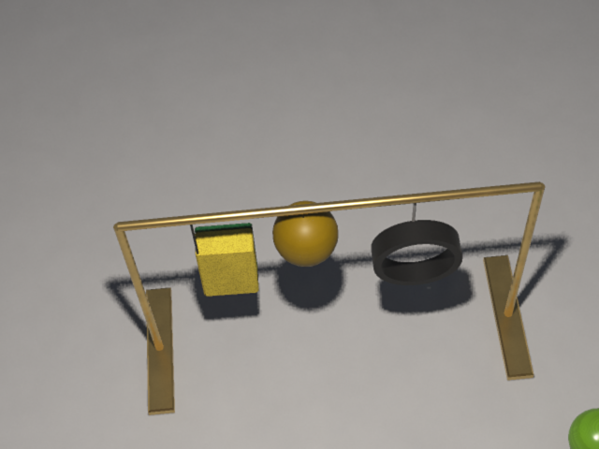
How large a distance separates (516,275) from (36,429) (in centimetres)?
57.1

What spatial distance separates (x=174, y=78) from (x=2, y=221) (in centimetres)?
30.9

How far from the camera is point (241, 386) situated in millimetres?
1292

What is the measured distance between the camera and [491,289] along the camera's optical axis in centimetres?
133.2

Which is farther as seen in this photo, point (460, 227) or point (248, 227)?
point (460, 227)

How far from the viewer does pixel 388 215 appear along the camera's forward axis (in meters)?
1.407

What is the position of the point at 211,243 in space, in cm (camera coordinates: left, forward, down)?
(9.0, 114.1, 2.0)

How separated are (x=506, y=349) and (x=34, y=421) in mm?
551

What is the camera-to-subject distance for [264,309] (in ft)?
4.409

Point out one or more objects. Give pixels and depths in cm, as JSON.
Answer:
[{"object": "ball", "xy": [305, 237], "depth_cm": 109.2}]

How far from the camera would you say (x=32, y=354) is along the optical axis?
1.325 m

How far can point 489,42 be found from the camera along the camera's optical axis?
155.0 cm

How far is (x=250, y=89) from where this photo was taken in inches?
60.01

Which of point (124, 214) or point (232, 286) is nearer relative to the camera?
point (232, 286)

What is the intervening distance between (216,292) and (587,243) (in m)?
0.477

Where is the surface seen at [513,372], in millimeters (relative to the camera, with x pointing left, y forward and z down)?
(-244, 1273, 169)

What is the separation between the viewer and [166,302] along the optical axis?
1341mm

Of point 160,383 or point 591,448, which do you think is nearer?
point 591,448
